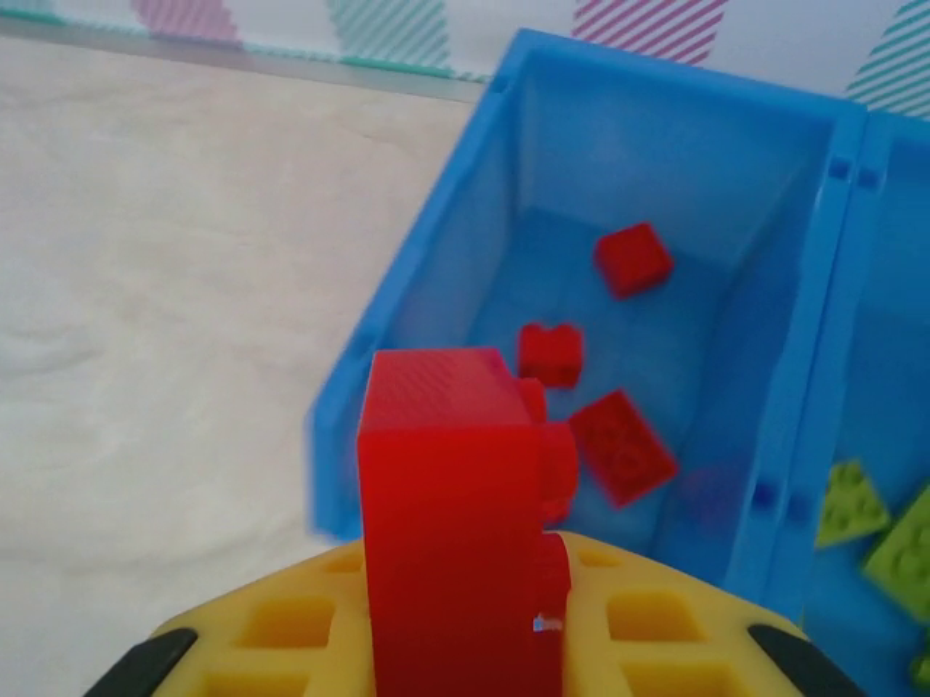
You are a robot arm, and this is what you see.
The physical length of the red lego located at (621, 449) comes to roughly 5 centimetres.
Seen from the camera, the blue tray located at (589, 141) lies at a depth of 29 centimetres.
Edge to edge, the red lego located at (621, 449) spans 3 centimetres.
